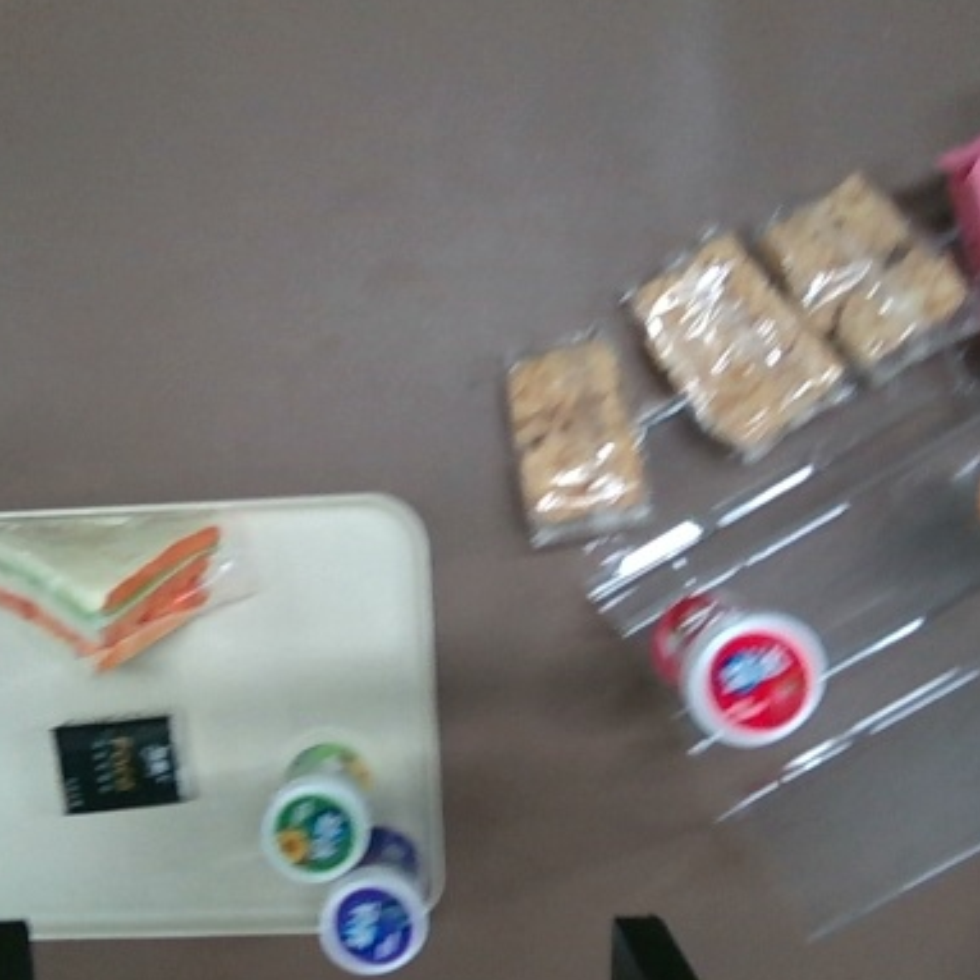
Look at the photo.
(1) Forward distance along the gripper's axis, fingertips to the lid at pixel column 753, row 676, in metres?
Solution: 0.258m
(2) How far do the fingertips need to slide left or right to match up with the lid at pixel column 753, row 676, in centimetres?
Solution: right: 16.0cm
